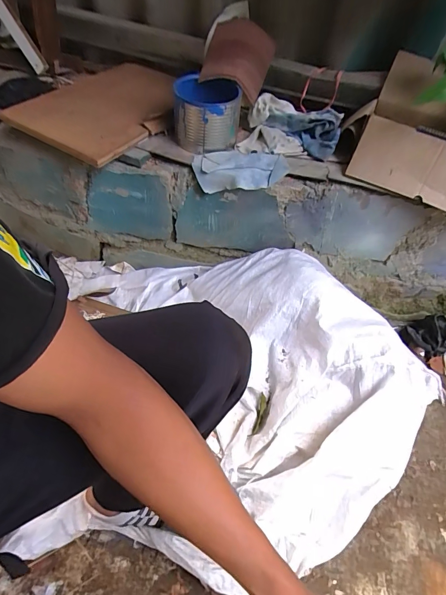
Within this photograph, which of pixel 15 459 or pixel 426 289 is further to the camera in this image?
pixel 426 289

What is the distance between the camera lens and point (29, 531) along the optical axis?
2.009 feet

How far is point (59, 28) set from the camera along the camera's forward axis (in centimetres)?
98.9

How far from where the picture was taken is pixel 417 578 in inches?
25.22

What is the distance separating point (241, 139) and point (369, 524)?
903 millimetres

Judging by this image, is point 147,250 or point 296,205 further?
point 147,250

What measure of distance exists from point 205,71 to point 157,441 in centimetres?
93.1

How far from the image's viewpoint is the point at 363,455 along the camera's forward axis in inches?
27.22

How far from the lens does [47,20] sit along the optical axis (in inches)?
36.95

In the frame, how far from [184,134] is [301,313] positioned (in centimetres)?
48.1

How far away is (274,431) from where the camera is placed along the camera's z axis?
0.692m

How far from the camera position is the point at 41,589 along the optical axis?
1.993 feet

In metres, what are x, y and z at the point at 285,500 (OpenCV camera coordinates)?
(0.116, 0.375, 0.641)

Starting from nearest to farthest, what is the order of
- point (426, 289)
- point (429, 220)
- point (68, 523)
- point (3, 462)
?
point (3, 462)
point (68, 523)
point (429, 220)
point (426, 289)

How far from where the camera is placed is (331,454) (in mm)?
679

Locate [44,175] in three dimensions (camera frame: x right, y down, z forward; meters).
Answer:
(-0.452, -0.310, 0.882)

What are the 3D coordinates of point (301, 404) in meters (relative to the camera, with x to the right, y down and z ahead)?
(0.159, 0.218, 0.707)

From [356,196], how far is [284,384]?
44.3 centimetres

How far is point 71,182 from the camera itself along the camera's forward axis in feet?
2.824

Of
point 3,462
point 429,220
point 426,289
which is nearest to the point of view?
point 3,462

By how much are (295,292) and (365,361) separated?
201 mm

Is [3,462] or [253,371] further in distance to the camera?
[253,371]

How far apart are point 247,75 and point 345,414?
2.597 feet
